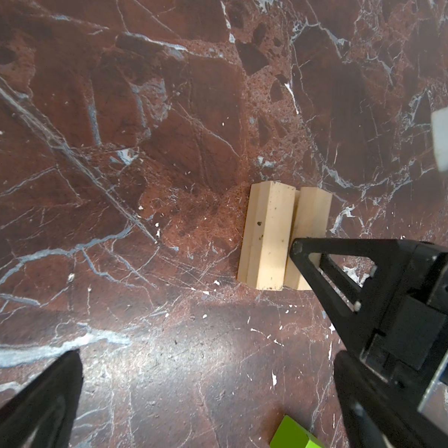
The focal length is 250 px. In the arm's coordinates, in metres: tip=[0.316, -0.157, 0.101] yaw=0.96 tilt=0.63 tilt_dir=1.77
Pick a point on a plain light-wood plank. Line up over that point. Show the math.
Plain light-wood plank: pixel (312, 210)
Going straight down, the gripper lands at: (147, 298)
Gap right in the image ≈ 0.119 m
Gap up in the image ≈ 0.057 m
Image right, in the arm's axes = (cos(yaw), sin(yaw)) = (cos(0.96), sin(0.96)) = (0.574, 0.819)
Image up, in the arm's axes = (-sin(yaw), cos(yaw)) = (-0.819, 0.574)
Move = gap right × image right + gap up × image up = 0.119 × (0.574, 0.819) + 0.057 × (-0.819, 0.574) = (0.022, 0.130) m
New position = tip + move = (0.316, -0.157) + (0.022, 0.130) = (0.338, -0.027) m
Length of the move = √(0.022² + 0.130²) = 0.132 m
Lined up before the move (within 0.02 m)? 0.132 ≥ 0.02, so no
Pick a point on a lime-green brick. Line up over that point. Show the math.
Lime-green brick: pixel (287, 434)
Going straight down, the gripper lands at: (147, 298)
Gap right in the image ≈ 0.122 m
Gap up in the image ≈ -0.132 m
Image right, in the arm's axes = (cos(yaw), sin(yaw)) = (cos(0.96), sin(0.96)) = (0.574, 0.819)
Image up, in the arm's axes = (-sin(yaw), cos(yaw)) = (-0.819, 0.574)
Move = gap right × image right + gap up × image up = 0.122 × (0.574, 0.819) + (-0.132) × (-0.819, 0.574) = (0.178, 0.024) m
New position = tip + move = (0.316, -0.157) + (0.178, 0.024) = (0.494, -0.133) m
Length of the move = √(0.178² + 0.024²) = 0.180 m
Lined up before the move (within 0.02 m)? 0.180 ≥ 0.02, so no
